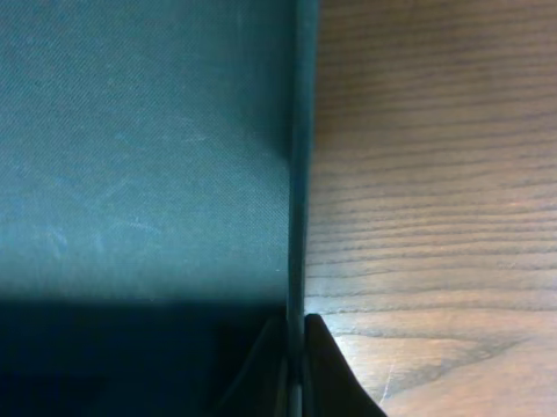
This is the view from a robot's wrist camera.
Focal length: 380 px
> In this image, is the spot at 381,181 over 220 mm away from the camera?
No.
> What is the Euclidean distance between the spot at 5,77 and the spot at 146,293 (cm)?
9.6 cm.
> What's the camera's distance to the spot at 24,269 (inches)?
6.2 in.
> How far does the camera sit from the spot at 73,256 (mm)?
156 mm.
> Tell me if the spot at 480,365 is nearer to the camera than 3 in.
No.
